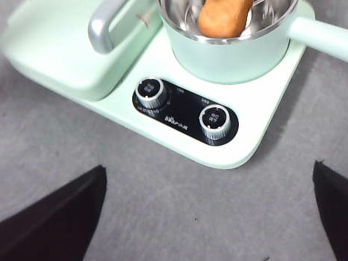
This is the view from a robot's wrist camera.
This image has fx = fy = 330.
Which vertical adjustment, up or down in the camera picture, aims the jaws straight at the potato at (228, 3)? up
Still short of the potato at (228, 3) after the jaws advance 60 cm straight ahead? no
Test item: indicate whether the potato at (228, 3) is located left or right of the gripper. right
